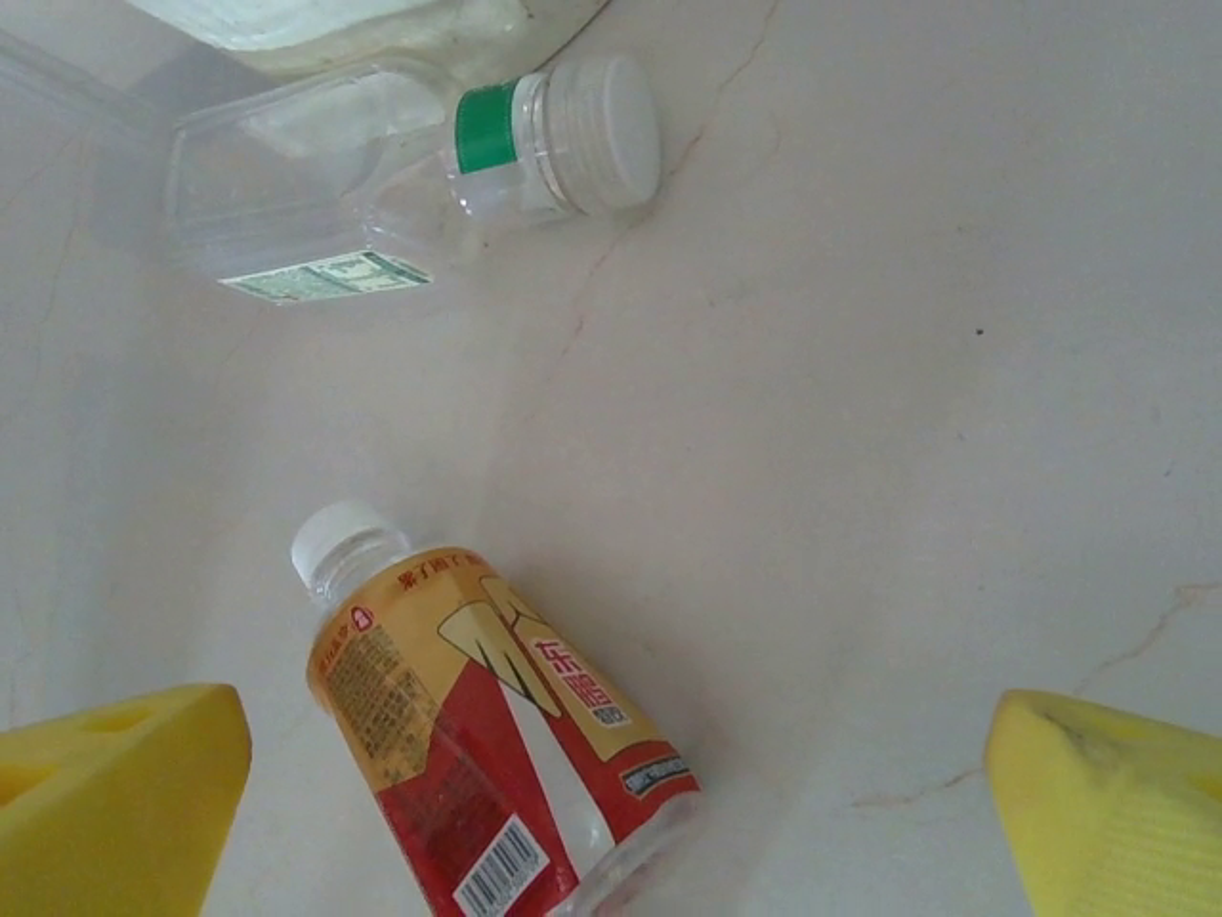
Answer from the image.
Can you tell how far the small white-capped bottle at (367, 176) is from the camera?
The small white-capped bottle at (367, 176) lies at roughly 21.5 cm from the camera.

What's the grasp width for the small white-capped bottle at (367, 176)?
The small white-capped bottle at (367, 176) is roughly 6.7 cm across.

